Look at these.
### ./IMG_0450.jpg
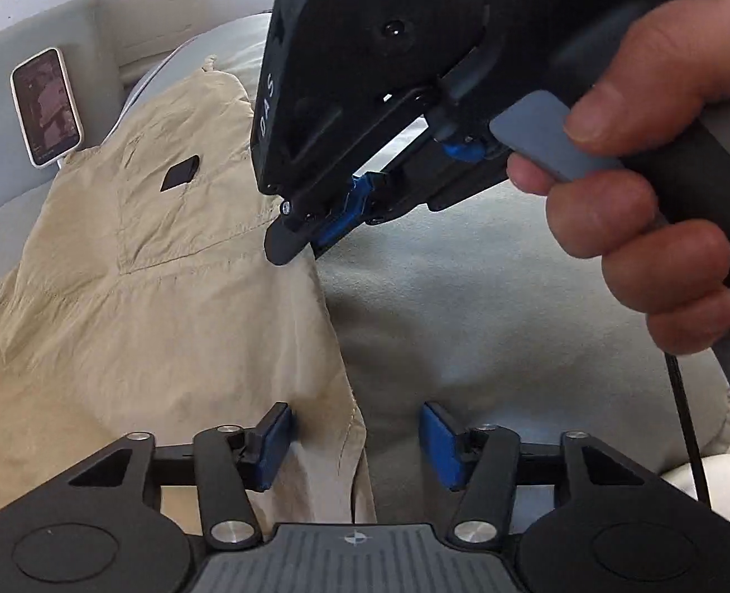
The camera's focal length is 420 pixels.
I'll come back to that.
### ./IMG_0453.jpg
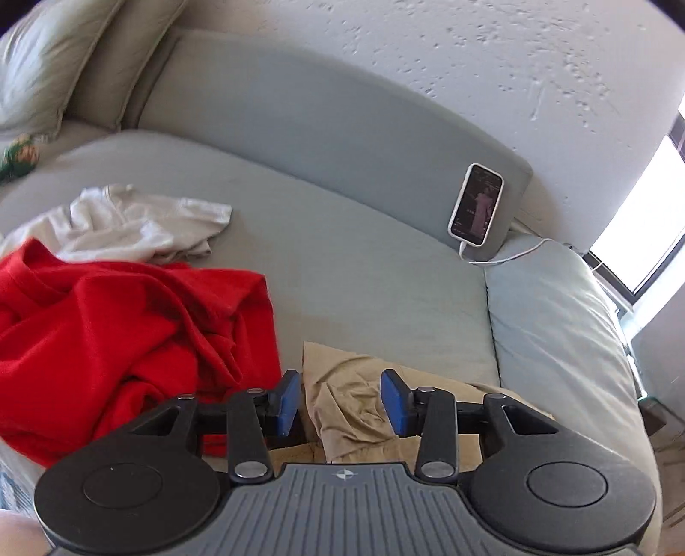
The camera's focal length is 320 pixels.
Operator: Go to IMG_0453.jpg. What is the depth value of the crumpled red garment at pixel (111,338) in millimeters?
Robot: I'd estimate 128 mm.
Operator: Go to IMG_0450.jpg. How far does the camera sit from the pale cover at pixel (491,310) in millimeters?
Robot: It's 170 mm away.
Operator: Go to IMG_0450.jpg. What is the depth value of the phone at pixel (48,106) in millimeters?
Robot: 380 mm, roughly.
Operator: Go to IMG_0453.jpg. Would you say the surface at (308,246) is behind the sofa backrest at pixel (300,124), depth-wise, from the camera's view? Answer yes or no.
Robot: No
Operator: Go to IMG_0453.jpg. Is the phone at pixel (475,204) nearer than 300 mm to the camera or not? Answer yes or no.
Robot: No
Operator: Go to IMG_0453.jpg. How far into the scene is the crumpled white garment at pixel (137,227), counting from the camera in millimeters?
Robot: I'd estimate 262 mm.
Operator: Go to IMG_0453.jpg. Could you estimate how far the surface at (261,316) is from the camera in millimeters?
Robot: It's 279 mm away.
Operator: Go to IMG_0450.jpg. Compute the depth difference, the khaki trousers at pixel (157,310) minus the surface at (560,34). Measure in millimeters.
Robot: Around 133 mm deeper.
